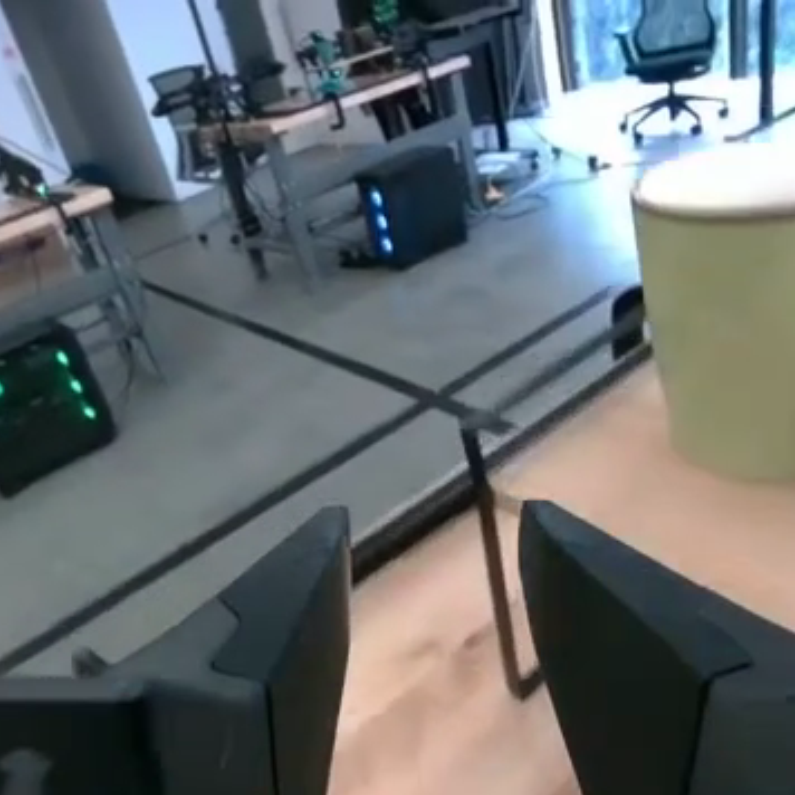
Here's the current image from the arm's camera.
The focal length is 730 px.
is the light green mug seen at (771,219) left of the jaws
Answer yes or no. no
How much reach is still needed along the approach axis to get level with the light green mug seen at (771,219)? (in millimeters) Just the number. 157
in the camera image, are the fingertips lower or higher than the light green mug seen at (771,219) lower
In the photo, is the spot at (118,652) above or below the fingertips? below
